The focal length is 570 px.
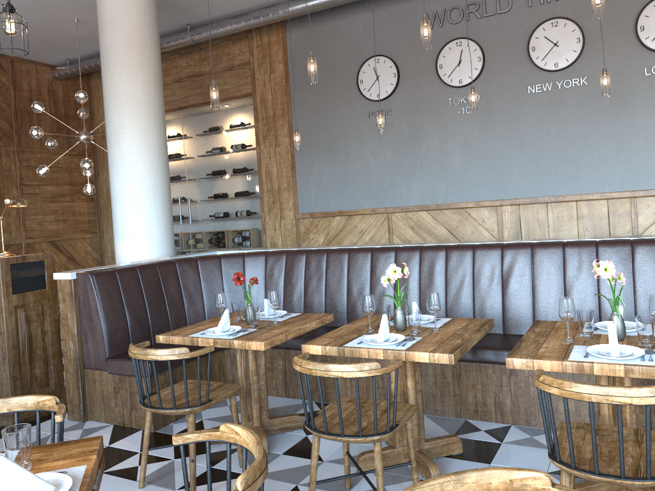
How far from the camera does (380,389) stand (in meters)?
4.17

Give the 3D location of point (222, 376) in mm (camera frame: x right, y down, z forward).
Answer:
(-867, 1282, 4668)

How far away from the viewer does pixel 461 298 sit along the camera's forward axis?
4288 mm

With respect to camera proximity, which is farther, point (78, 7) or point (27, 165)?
point (27, 165)

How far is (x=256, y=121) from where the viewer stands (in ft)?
25.8

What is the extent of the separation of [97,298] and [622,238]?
3838 millimetres

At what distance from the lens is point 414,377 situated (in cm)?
319

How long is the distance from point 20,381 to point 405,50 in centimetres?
525

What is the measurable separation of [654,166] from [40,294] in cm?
577

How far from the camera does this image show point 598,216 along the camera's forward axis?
5861mm

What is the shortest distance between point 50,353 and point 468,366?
3330 mm

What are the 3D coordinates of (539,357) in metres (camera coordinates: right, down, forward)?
(0.95, 0.61, 2.54)

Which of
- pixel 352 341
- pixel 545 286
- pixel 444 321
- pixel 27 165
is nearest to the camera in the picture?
pixel 352 341

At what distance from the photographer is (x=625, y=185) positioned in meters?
5.74

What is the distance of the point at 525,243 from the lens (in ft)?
13.7

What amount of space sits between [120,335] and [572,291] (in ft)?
10.9

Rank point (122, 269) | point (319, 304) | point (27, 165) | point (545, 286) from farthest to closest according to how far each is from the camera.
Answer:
1. point (27, 165)
2. point (319, 304)
3. point (122, 269)
4. point (545, 286)

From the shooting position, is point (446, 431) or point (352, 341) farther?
point (446, 431)

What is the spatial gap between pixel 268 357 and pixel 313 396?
19.4 inches

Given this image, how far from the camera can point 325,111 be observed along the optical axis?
24.2 feet

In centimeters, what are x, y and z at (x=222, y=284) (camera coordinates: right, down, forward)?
(-95, 58, 517)

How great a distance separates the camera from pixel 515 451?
3334 mm

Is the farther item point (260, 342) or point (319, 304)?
point (319, 304)
